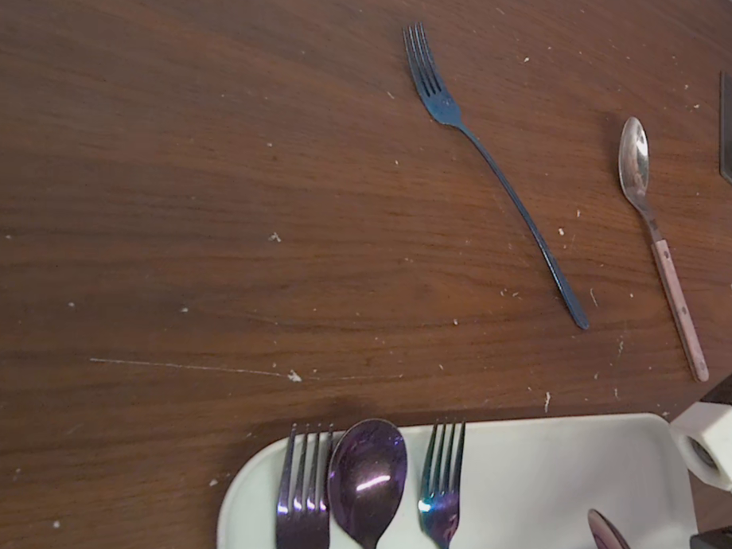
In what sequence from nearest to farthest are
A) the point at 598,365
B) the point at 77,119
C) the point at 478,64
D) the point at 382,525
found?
the point at 382,525
the point at 77,119
the point at 598,365
the point at 478,64

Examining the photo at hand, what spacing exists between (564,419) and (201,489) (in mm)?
219

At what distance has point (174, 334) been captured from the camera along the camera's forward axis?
0.281 m

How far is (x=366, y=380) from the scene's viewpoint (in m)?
0.309

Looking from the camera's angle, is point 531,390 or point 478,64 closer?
point 531,390

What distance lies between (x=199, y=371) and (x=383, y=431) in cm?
9.1

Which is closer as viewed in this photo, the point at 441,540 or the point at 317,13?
the point at 441,540

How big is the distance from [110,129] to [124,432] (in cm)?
14.0

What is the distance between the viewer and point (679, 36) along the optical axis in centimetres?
62.1

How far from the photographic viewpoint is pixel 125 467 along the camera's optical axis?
254 millimetres

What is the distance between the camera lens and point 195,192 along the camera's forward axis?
0.313 m

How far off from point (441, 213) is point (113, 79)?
0.627 feet

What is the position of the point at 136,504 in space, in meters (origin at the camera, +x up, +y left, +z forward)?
(-0.091, 0.092, 0.250)

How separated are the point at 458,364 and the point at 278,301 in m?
0.113

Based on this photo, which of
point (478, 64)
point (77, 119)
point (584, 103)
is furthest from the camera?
point (584, 103)

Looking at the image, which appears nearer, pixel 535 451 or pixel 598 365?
pixel 535 451

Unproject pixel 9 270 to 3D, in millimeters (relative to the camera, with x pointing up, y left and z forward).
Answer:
(0, 142, 269)

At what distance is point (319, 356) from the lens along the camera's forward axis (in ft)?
0.999

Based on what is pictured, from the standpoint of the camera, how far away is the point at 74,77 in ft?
1.023

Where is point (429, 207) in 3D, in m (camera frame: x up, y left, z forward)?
(0.042, -0.045, 0.373)

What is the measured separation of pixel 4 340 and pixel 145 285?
5.3cm

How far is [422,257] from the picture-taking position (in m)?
0.356

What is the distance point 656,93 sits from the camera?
551mm
